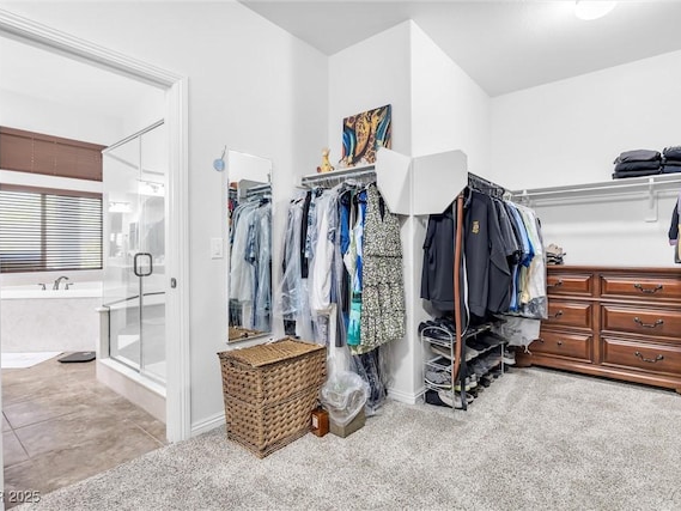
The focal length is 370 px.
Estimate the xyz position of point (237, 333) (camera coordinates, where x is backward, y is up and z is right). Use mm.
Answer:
(-2371, -492, -648)

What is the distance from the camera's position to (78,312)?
3.97 m

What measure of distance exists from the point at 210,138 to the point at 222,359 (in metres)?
1.29

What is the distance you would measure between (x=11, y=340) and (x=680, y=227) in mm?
5738

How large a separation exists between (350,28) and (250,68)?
81 cm

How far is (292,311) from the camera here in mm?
2490

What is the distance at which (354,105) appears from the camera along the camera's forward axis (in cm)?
289

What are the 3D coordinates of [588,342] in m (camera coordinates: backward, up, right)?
(-2.86, -0.69, 1.97)

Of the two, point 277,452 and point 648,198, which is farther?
point 648,198

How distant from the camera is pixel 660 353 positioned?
2.59 metres

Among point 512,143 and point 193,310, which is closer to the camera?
point 193,310

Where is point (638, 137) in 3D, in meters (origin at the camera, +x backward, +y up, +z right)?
(-3.09, 1.02, 2.58)

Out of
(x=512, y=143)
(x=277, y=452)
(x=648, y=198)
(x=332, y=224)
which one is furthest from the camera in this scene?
(x=512, y=143)

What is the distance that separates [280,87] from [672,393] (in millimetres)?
3541

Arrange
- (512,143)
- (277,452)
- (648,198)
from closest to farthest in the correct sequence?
(277,452)
(648,198)
(512,143)

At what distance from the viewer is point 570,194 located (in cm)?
334

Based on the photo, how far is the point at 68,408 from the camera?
2.60 m

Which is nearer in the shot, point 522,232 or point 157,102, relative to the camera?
point 522,232

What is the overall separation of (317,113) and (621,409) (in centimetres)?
298

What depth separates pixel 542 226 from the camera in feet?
11.7

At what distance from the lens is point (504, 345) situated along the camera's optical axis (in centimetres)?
312

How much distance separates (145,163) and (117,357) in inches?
63.8

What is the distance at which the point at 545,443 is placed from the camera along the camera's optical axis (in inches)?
75.8
